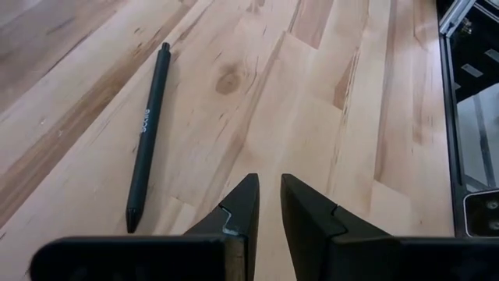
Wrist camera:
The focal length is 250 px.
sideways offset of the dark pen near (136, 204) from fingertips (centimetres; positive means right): -8
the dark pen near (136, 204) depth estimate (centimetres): 15
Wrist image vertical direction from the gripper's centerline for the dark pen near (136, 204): down
